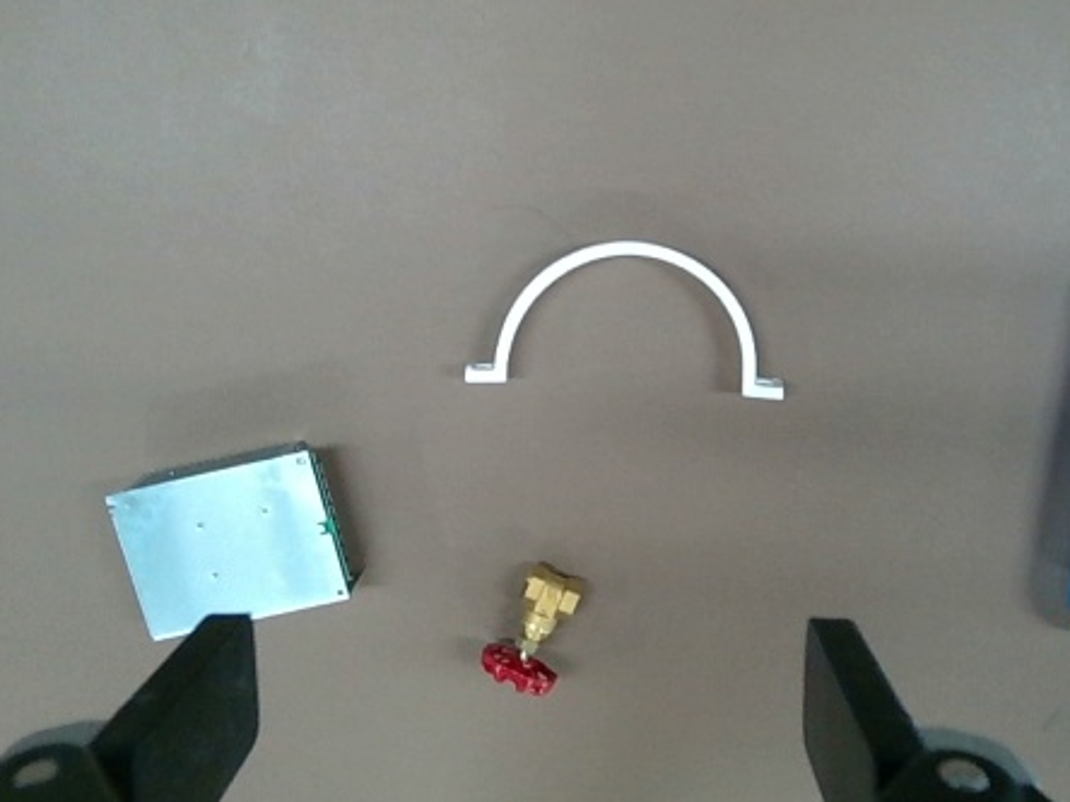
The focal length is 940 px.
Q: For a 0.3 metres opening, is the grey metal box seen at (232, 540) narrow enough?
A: yep
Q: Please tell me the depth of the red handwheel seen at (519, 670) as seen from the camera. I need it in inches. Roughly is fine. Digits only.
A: 23
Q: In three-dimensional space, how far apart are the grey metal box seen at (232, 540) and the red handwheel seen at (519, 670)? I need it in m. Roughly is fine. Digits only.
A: 0.20
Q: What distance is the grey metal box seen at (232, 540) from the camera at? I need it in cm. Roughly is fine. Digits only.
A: 58
